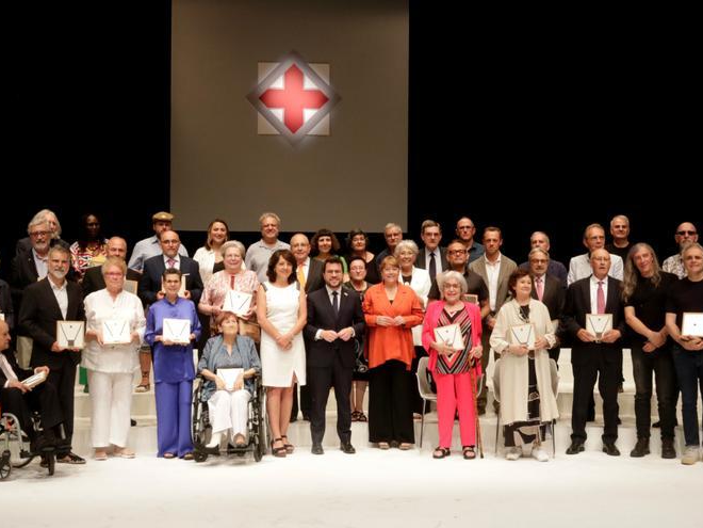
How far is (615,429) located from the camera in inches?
272

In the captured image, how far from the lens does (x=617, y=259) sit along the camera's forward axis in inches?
296

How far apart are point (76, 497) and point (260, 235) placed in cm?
459

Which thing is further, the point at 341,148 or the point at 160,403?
the point at 341,148

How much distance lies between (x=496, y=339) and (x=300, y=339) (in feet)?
4.42

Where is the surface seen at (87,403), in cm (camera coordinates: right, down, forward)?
(-194, 103, 737)

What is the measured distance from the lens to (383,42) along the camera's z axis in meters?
9.46

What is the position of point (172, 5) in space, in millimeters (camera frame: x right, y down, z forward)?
(-1660, -2384, 9252)

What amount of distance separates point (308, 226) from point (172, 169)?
138 centimetres

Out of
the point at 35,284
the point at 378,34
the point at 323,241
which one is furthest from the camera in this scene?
the point at 378,34

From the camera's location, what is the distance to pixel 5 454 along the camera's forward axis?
595cm

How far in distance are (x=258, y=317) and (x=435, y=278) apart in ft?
4.30

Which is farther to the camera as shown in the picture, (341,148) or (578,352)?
(341,148)

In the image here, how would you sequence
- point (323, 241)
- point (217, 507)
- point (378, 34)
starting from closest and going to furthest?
1. point (217, 507)
2. point (323, 241)
3. point (378, 34)

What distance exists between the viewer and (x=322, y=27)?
30.8 feet

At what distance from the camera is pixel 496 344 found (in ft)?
22.1

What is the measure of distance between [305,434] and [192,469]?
3.50 ft

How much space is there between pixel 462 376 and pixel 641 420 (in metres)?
1.26

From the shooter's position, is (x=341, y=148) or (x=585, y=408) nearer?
(x=585, y=408)

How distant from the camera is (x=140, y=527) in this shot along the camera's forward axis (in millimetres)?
5034

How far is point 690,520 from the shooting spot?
5238 mm

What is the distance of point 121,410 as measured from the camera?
6733 mm

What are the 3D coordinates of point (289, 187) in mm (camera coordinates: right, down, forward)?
(-585, -720, 9402)
